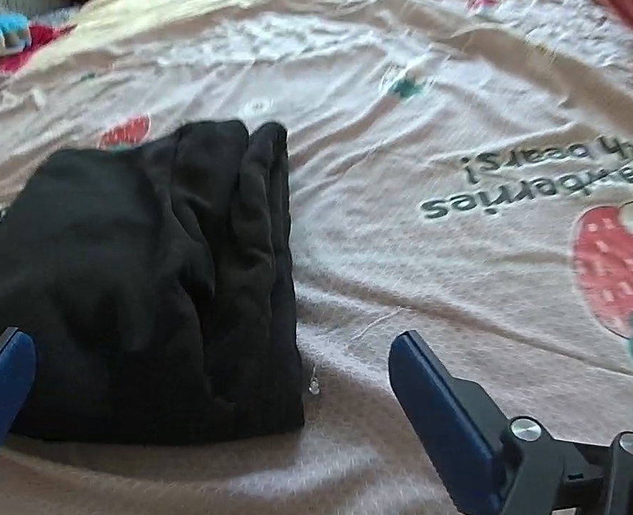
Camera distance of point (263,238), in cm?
20.4 centimeters
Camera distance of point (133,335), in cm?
16.1 centimeters
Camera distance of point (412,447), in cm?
15.6 centimeters
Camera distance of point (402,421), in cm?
16.3 centimeters
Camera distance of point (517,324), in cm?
19.5 centimeters
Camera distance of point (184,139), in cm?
27.5 centimeters
